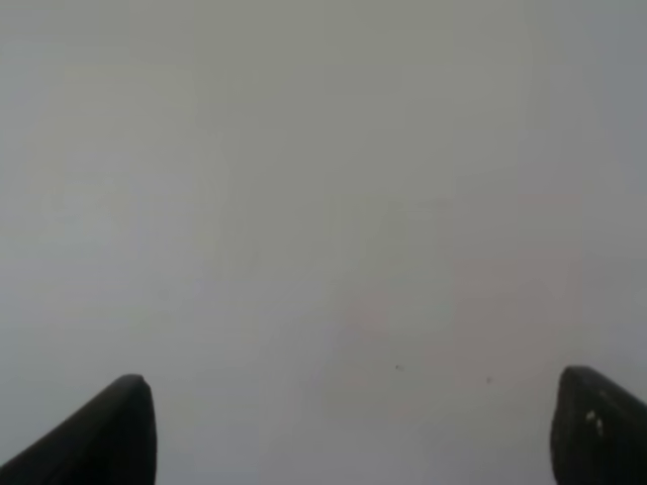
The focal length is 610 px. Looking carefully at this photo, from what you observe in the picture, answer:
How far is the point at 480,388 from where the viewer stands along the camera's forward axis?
1.159 feet

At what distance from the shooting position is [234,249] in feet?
1.18

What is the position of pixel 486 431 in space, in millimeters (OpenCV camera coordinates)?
(93, 110, 352)

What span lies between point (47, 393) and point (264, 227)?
0.513ft

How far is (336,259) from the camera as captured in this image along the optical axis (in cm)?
35.8

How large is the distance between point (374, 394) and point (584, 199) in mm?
167

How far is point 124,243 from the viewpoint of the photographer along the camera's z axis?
1.183ft

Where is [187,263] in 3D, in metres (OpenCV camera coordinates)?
(-0.079, 0.014, 0.359)

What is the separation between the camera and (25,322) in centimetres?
35.9

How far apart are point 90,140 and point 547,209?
0.27m

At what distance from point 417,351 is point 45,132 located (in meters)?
0.25

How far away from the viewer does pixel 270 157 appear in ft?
1.19

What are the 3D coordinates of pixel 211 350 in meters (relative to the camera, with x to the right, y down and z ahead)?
(-0.064, 0.064, 0.356)

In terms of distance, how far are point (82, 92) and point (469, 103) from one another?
0.752 feet

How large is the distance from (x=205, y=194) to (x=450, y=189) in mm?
143

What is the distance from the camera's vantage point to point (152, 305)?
0.36 m

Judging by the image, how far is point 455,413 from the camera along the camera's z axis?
353 mm

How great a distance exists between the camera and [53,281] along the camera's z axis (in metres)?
0.36
